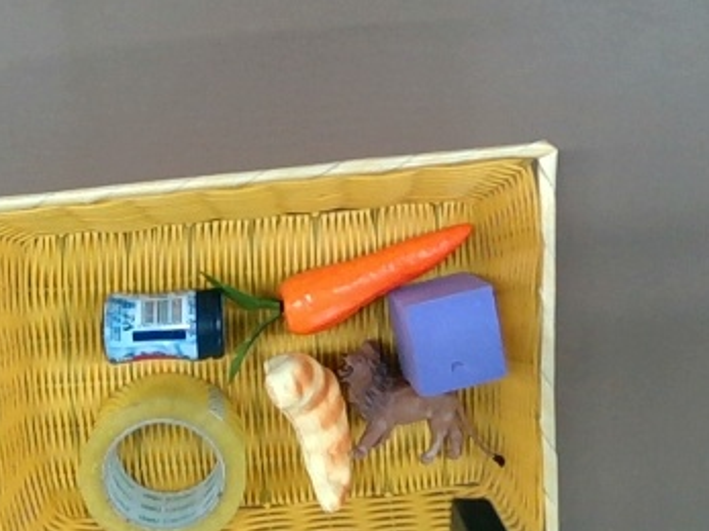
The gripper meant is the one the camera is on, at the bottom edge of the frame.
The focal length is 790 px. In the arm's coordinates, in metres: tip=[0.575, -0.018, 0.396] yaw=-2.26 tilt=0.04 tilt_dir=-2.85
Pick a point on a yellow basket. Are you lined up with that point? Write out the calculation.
Yellow basket: at (29, 266)
Spot straight below the gripper: (236, 237)
Error right in the picture ≈ -0.142 m
Error up in the picture ≈ -0.018 m
Picture right, in the arm's axes = (cos(yaw), sin(yaw)) = (cos(-2.26), sin(-2.26)) = (-0.636, -0.772)
Picture up, in the arm's axes = (-sin(yaw), cos(yaw)) = (0.772, -0.636)
Move = error right × picture right + error up × picture up = -0.142 × (-0.636, -0.772) + (-0.018) × (0.772, -0.636) = (0.076, 0.121) m
Target = tip + move = (0.575, -0.018) + (0.076, 0.121) = (0.651, 0.103) m
Distance to move = √(0.076² + 0.121²) = 0.143 m
Lined up (within 0.02 m)? 0.143 ≥ 0.02, so no
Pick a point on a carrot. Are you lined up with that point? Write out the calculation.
Carrot: at (319, 297)
Spot straight below the gripper: (236, 237)
Error right in the picture ≈ 0.054 m
Error up in the picture ≈ -0.037 m
Picture right, in the arm's axes = (cos(yaw), sin(yaw)) = (cos(-2.26), sin(-2.26)) = (-0.636, -0.772)
Picture up, in the arm's axes = (-sin(yaw), cos(yaw)) = (0.772, -0.636)
Move = error right × picture right + error up × picture up = 0.054 × (-0.636, -0.772) + (-0.037) × (0.772, -0.636) = (-0.063, -0.018) m
Target = tip + move = (0.575, -0.018) + (-0.063, -0.018) = (0.512, -0.036) m
Distance to move = √((-0.063)² + (-0.018)²) = 0.066 m
Lined up (within 0.02 m)? 0.066 ≥ 0.02, so no
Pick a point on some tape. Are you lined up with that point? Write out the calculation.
Tape: at (152, 519)
Spot straight below the gripper: (236, 237)
Error right in the picture ≈ -0.063 m
Error up in the picture ≈ -0.191 m
Picture right, in the arm's axes = (cos(yaw), sin(yaw)) = (cos(-2.26), sin(-2.26)) = (-0.636, -0.772)
Picture up, in the arm's axes = (-sin(yaw), cos(yaw)) = (0.772, -0.636)
Move = error right × picture right + error up × picture up = -0.063 × (-0.636, -0.772) + (-0.191) × (0.772, -0.636) = (-0.107, 0.170) m
Target = tip + move = (0.575, -0.018) + (-0.107, 0.170) = (0.468, 0.152) m
Distance to move = √((-0.107)² + 0.170²) = 0.201 m
Lined up (within 0.02 m)? 0.201 ≥ 0.02, so no
